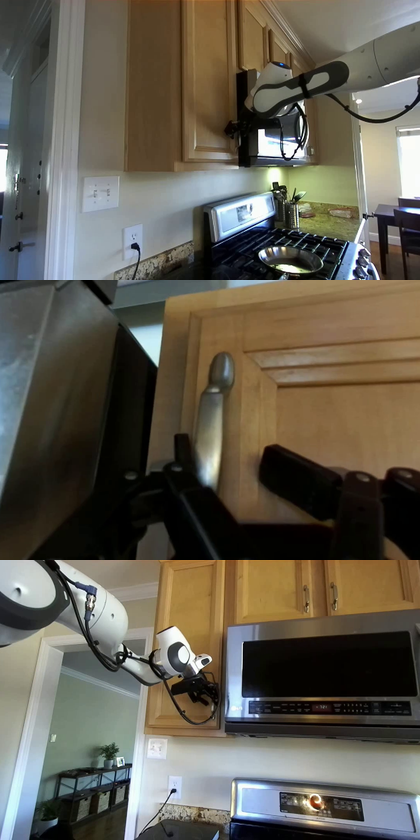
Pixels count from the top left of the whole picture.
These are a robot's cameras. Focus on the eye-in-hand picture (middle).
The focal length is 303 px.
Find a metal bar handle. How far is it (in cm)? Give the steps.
Location: (211, 420)
Edge pixels: (197, 417), (223, 422)
Apparent span = sqrt((223 - 197)^2 + (422 - 417)^2) = 26 px
Physical span: about 1.3 cm
Depth = focal length * physical span / apparent span = 303 * 1.3 / 26 = 15.2 cm
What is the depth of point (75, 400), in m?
0.140
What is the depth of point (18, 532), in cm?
11.1
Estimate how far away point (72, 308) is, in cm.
14.0
